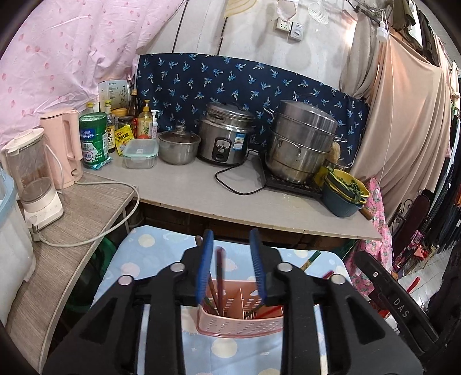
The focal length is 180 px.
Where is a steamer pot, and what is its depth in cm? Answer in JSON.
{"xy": [300, 141], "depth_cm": 62.6}
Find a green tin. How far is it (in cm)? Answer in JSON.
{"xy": [92, 140], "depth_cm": 49.0}
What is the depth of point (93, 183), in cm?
44.5
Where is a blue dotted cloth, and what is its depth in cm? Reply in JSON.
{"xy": [149, 254], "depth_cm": 39.1}
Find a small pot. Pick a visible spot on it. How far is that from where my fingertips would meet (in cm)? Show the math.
Where the fingertips would meet: pixel (230, 233), depth: about 13.1 cm
Small pot: pixel (178, 146), depth: about 68.5 cm
Ahead = object depth - fingertip depth = 68.5 - 13.1 = 55.4 cm
Right of the fingertips: about -21.2 cm
Down from the fingertips: about -20.1 cm
Total distance = sqrt(ahead^2 + right^2 + down^2) = sqrt(55.4^2 + (-21.2)^2 + (-20.1)^2) = 62.6 cm
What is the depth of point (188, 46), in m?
0.801
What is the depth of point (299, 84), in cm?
81.0
